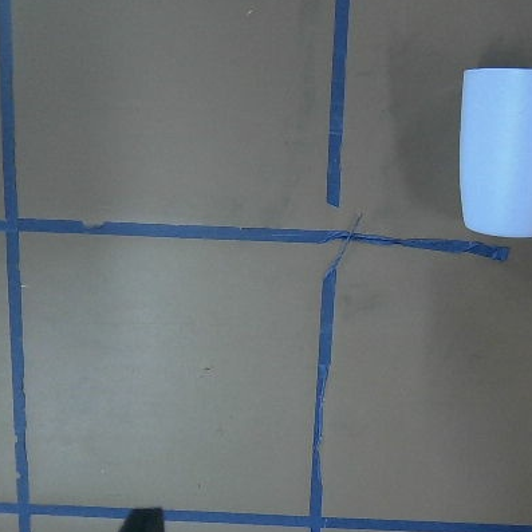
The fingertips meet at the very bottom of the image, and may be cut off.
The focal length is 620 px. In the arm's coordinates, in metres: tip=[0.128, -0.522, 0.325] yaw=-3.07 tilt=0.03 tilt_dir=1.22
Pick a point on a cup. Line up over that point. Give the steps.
Cup: at (520, 111)
Spot straight below the gripper: (330, 314)
Gap right in the picture ≈ 0.120 m
Gap up in the picture ≈ 0.138 m
Picture right, in the arm's axes = (cos(yaw), sin(yaw)) = (cos(-3.07), sin(-3.07)) = (-0.997, -0.072)
Picture up, in the arm's axes = (-sin(yaw), cos(yaw)) = (0.072, -0.997)
Move = gap right × picture right + gap up × picture up = 0.120 × (-0.997, -0.072) + 0.138 × (0.072, -0.997) = (-0.110, -0.146) m
Goal = tip + move = (0.128, -0.522) + (-0.110, -0.146) = (0.018, -0.668) m
Length of the move = √((-0.110)² + (-0.146)²) = 0.183 m
Lined up to begin with (within 0.02 m)? 0.183 ≥ 0.02, so no
